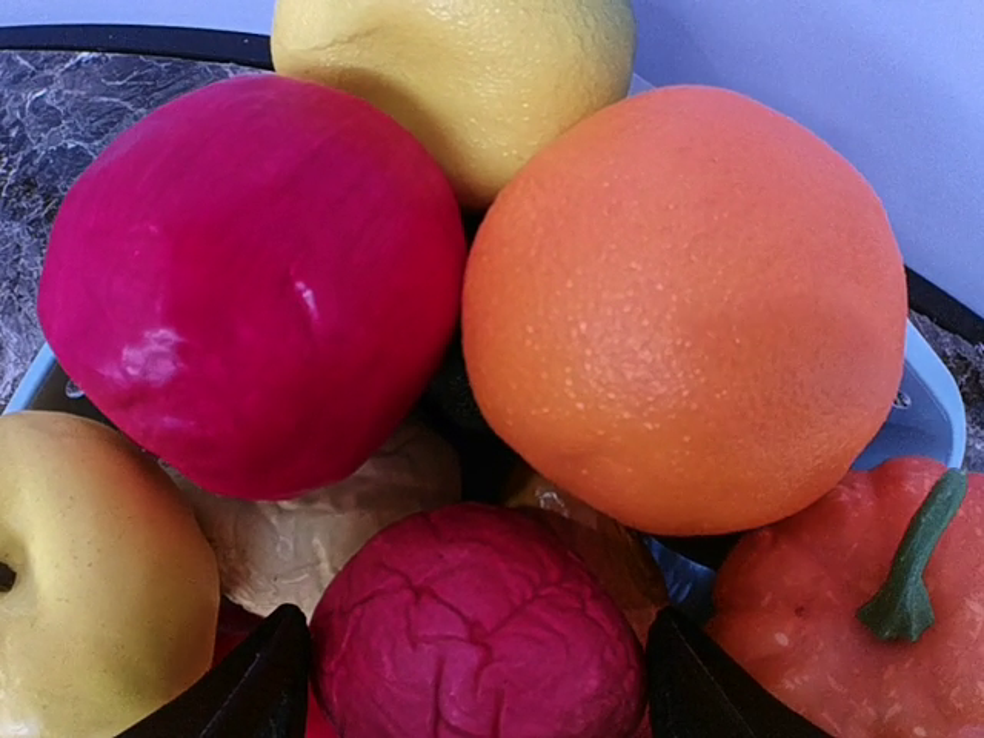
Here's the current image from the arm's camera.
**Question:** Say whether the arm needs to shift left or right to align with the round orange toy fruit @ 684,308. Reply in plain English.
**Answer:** In this image, the round orange toy fruit @ 684,308 sits on the gripper's right.

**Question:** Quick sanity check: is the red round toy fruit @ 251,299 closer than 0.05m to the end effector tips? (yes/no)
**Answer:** no

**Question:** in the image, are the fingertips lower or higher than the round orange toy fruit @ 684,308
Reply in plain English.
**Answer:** In the image, the fingertips appear lower than the round orange toy fruit @ 684,308.

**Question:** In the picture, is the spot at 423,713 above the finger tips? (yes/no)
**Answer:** No.

